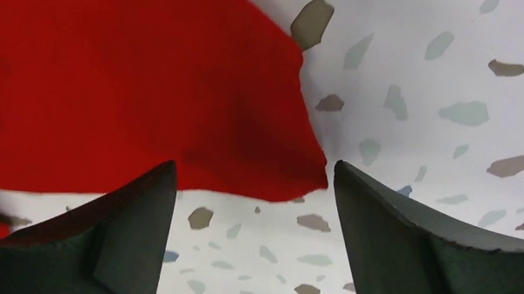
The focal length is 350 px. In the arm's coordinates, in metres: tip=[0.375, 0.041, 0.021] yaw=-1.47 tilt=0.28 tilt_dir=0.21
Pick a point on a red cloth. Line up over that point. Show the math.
Red cloth: at (121, 59)
Spot straight below the gripper: (255, 157)
Offset right in the picture ≈ -0.050 m
Offset up in the picture ≈ 0.047 m
Picture right, in the arm's axes = (cos(yaw), sin(yaw)) = (cos(-1.47), sin(-1.47)) = (0.101, -0.995)
Picture up, in the arm's axes = (-sin(yaw), cos(yaw)) = (0.995, 0.101)
Move = offset right × picture right + offset up × picture up = -0.050 × (0.101, -0.995) + 0.047 × (0.995, 0.101) = (0.042, 0.054) m
Goal = tip + move = (0.375, 0.041) + (0.042, 0.054) = (0.417, 0.095) m
Length of the move = √(0.042² + 0.054²) = 0.068 m
Lined up before moving (within 0.02 m)? 0.068 ≥ 0.02, so no
